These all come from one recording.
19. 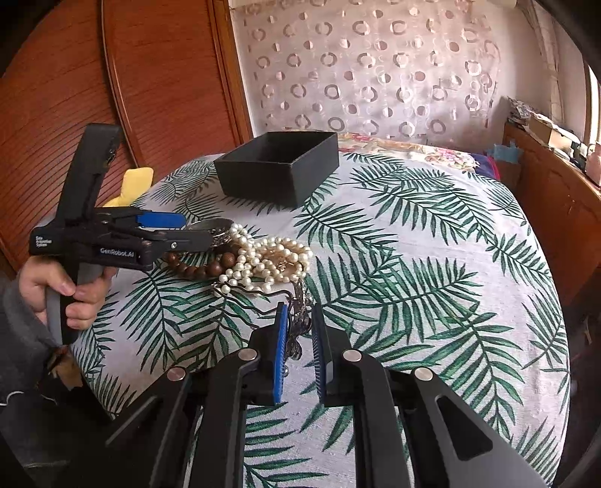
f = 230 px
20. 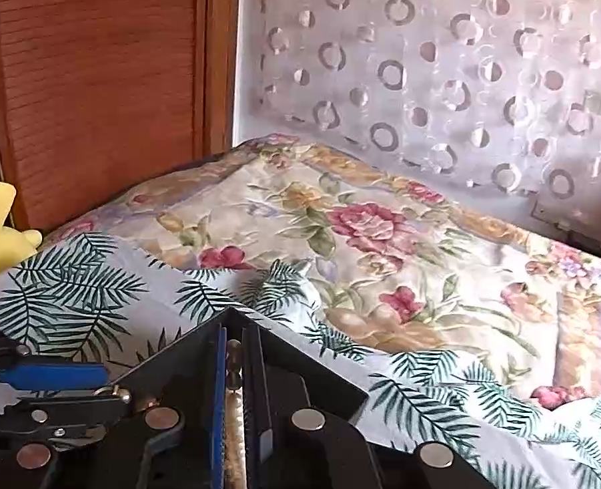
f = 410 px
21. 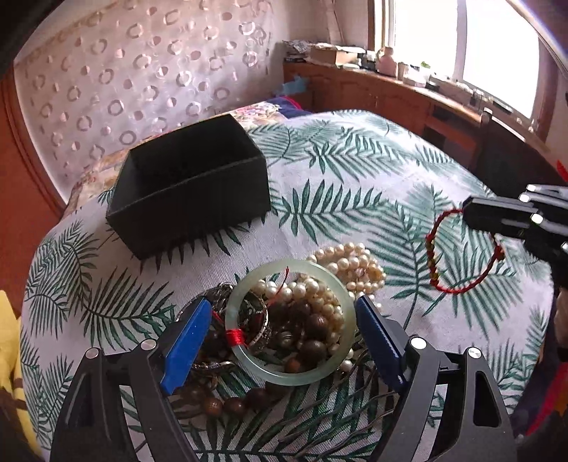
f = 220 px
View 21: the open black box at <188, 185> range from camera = 13.4 centimetres
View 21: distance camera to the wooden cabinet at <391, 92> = 97.9 centimetres
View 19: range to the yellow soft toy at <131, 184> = 54.9 centimetres
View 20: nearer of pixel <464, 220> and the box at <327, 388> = the box at <327, 388>
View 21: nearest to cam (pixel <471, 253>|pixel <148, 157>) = pixel <471, 253>
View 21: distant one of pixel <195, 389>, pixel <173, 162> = pixel <173, 162>
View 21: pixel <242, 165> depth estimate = 14.0 centimetres
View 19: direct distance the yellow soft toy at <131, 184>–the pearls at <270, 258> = 63.9 centimetres
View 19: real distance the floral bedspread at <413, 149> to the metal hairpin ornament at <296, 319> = 131.6 centimetres
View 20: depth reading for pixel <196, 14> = 110.5 centimetres
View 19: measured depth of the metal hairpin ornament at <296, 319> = 13.4 centimetres
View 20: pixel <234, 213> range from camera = 103.7 centimetres
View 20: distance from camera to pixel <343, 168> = 138.3 centimetres
